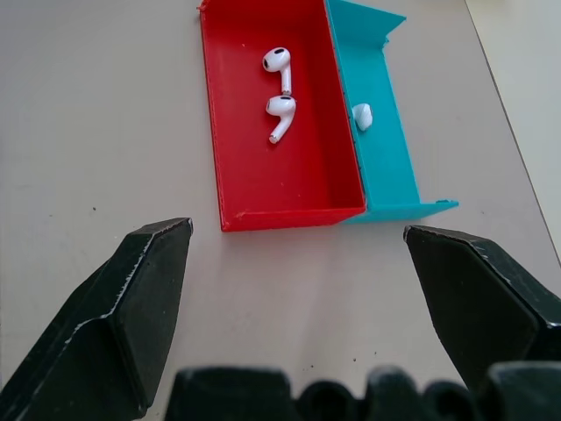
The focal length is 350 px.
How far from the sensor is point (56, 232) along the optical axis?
6.16 inches

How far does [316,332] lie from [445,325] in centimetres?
11.3

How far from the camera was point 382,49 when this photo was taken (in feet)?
0.910

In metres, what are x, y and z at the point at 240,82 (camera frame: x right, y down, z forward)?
(-0.022, -0.079, 0.216)

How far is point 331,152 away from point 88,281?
17.3 cm

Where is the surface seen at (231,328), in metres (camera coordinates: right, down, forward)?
(-0.022, 0.060, 0.173)

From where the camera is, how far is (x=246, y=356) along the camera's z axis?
0.563 feet

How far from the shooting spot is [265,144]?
21.0 cm

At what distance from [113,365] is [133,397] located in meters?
0.010

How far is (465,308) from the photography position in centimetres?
7.5

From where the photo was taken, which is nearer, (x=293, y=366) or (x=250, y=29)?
(x=293, y=366)

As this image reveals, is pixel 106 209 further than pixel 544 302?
Yes

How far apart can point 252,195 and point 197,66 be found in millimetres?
88

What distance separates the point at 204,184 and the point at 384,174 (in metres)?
0.124

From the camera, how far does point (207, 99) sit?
0.207m

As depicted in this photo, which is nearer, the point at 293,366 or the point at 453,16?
the point at 293,366

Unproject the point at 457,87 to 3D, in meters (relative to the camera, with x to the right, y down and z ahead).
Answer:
(0.164, -0.111, 0.312)

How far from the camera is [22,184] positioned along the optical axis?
157 millimetres

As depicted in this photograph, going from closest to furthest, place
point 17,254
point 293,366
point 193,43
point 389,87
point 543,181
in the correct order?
point 17,254 → point 293,366 → point 193,43 → point 389,87 → point 543,181

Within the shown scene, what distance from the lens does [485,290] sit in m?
0.069

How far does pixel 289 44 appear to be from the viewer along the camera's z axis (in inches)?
9.43

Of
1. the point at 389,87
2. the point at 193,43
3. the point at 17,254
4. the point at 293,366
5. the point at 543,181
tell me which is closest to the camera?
the point at 17,254

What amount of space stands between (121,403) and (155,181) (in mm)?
133
